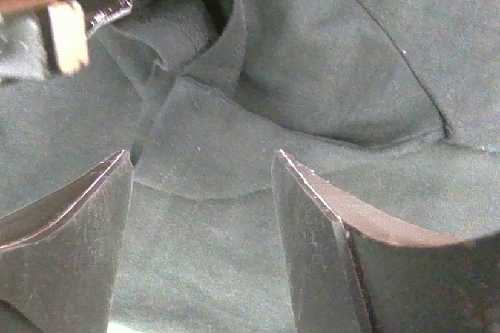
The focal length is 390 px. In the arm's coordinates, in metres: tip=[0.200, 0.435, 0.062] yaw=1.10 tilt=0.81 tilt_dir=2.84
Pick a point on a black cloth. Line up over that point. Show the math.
Black cloth: at (356, 34)
Spot straight below the gripper: (207, 156)
Offset right in the image ≈ 0.059 m
Offset up in the image ≈ 0.049 m
Image right, in the arm's axes = (cos(yaw), sin(yaw)) = (cos(1.10), sin(1.10)) = (0.454, 0.891)
Image up, in the arm's axes = (-sin(yaw), cos(yaw)) = (-0.891, 0.454)
Move = offset right × image right + offset up × image up = 0.059 × (0.454, 0.891) + 0.049 × (-0.891, 0.454) = (-0.017, 0.075) m
Target = tip + move = (0.200, 0.435) + (-0.017, 0.075) = (0.183, 0.510) m
Distance to move = √((-0.017)² + 0.075²) = 0.077 m
Lined up already (within 0.02 m)? 0.077 ≥ 0.02, so no
